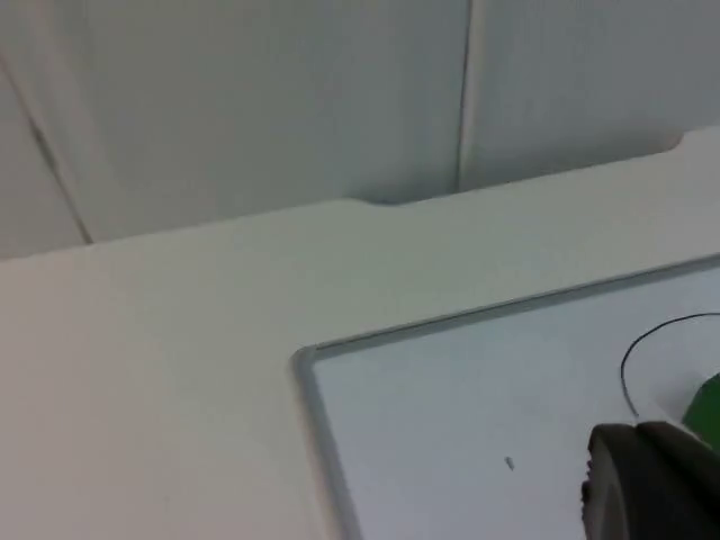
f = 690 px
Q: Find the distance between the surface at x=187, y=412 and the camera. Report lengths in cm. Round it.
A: 56
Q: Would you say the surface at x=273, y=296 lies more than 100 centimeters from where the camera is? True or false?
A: false
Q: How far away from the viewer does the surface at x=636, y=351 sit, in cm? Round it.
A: 59
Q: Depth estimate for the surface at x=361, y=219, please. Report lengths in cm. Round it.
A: 72
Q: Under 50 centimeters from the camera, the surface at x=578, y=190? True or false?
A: false
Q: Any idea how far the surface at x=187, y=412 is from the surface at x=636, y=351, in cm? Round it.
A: 38
